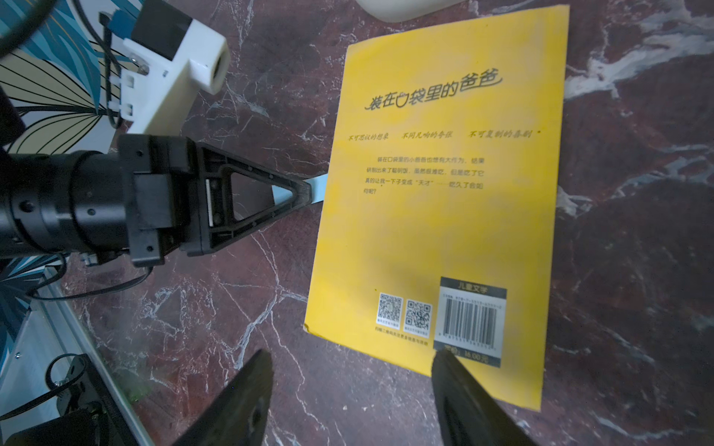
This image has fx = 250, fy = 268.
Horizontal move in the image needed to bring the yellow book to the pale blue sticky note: left.
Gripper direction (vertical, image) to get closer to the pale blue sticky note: up.
